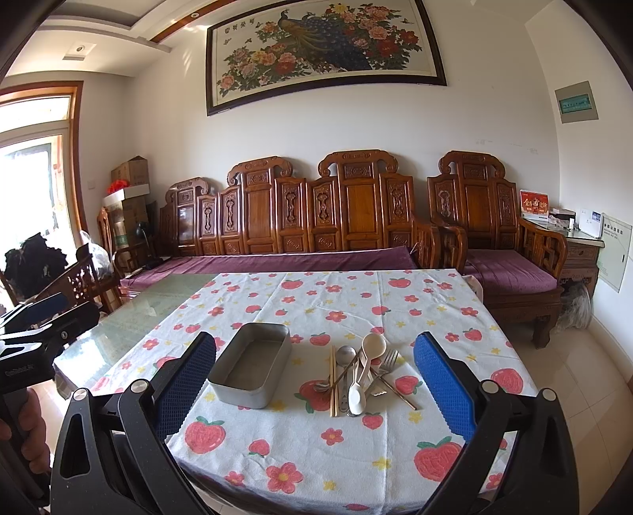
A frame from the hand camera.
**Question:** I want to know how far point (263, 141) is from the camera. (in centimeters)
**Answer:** Its depth is about 156.1 centimeters.

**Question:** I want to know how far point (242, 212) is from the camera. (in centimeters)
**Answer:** Its depth is about 169.4 centimeters.

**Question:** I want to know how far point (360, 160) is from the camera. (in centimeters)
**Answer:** Its depth is about 144.2 centimeters.

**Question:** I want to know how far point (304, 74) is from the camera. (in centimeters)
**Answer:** Its depth is about 130.8 centimeters.

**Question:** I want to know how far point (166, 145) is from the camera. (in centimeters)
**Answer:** Its depth is about 171.8 centimeters.

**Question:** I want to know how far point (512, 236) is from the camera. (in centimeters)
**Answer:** Its depth is about 124.6 centimeters.

